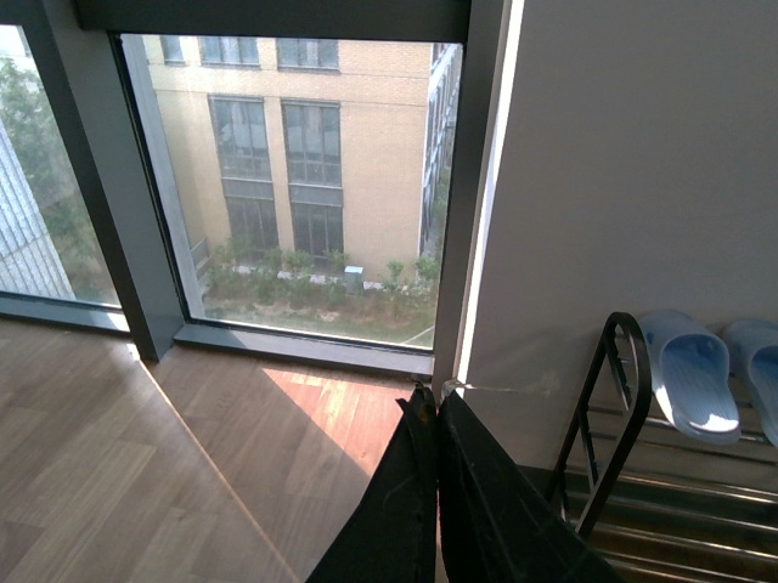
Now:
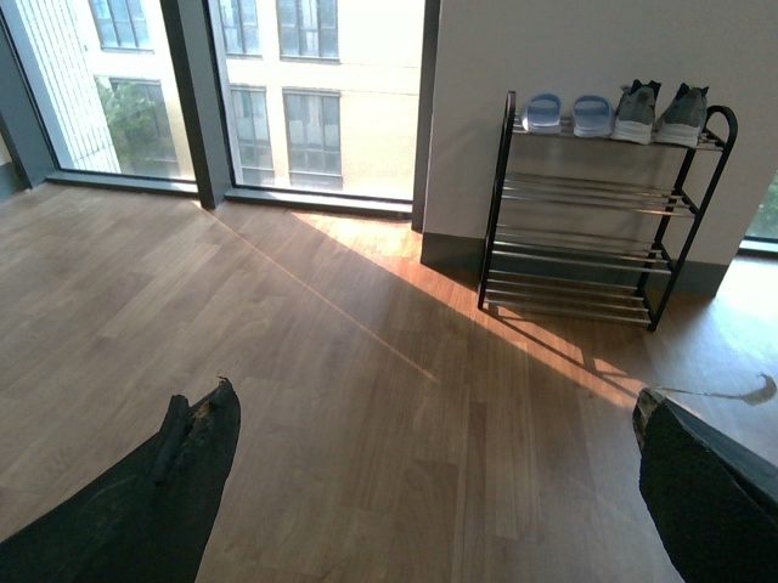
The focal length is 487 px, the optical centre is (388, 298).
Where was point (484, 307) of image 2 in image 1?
hidden
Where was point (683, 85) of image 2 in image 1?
hidden
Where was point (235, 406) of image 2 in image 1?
on the gripper
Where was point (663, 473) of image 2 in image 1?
on the gripper
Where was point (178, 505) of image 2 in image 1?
on the gripper
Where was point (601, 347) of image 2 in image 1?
hidden
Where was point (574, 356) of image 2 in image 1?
hidden
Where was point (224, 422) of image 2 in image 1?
on the gripper
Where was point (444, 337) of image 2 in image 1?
hidden
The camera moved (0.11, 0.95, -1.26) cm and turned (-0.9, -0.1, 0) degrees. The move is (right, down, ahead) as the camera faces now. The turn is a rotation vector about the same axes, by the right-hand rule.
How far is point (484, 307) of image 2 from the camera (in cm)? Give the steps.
In image 1: hidden, so can't triangulate
Depth ≈ 131.7 cm
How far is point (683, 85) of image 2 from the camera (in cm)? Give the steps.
In image 1: hidden, so can't triangulate
Depth ≈ 101.6 cm
